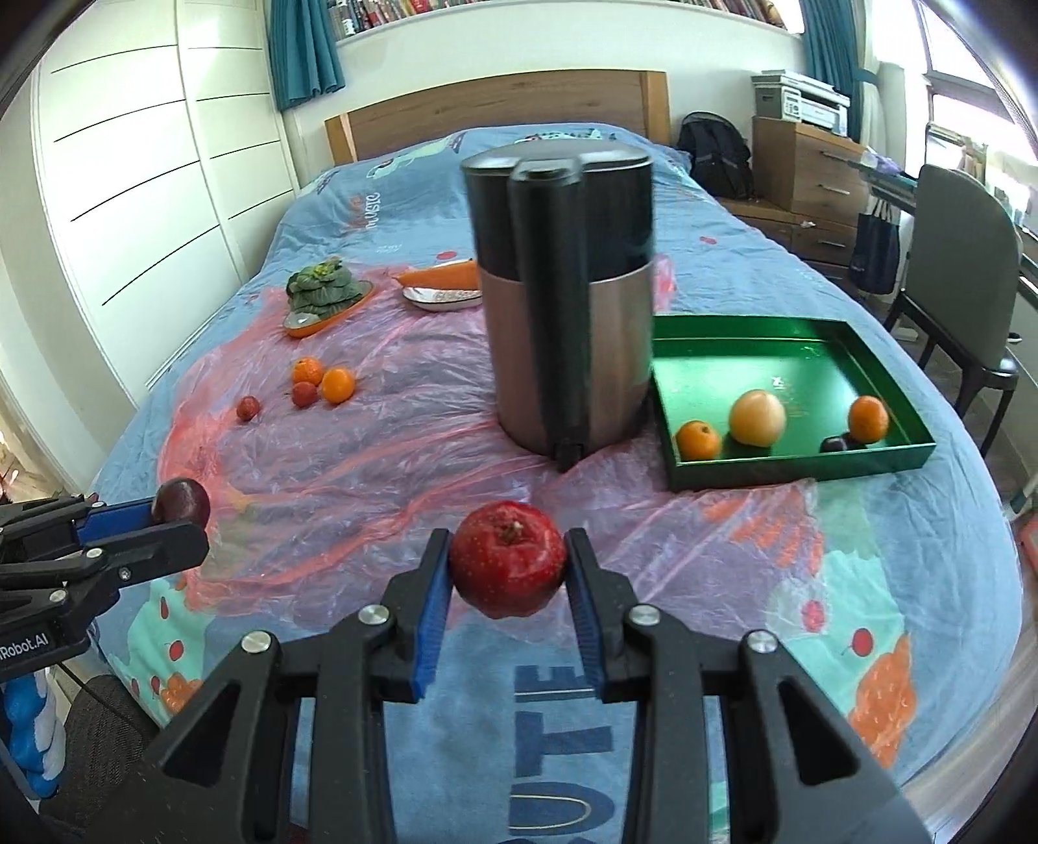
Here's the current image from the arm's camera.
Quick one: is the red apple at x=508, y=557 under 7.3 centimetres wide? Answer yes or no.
Yes.
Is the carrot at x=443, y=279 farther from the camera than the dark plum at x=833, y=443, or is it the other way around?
The carrot.
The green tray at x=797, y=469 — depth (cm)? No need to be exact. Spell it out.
Twenty-five centimetres.
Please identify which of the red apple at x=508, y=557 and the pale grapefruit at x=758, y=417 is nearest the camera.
The red apple.
